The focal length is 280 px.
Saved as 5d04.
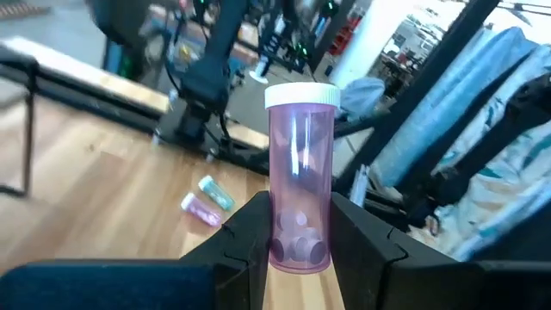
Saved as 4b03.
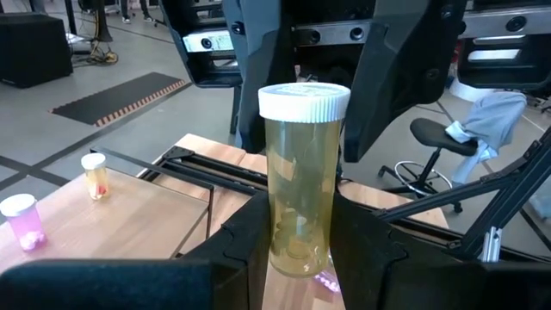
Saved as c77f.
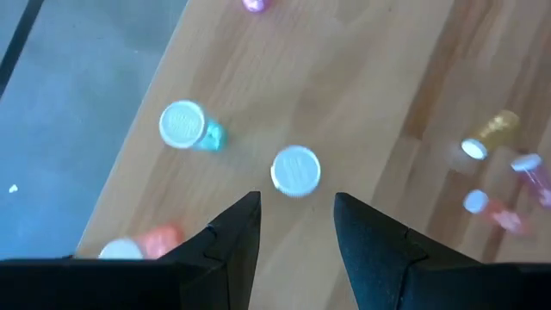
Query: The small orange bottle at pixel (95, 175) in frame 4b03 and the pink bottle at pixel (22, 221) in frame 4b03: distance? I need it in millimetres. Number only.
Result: 91
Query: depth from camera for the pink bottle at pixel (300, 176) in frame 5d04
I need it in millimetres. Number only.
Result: 95
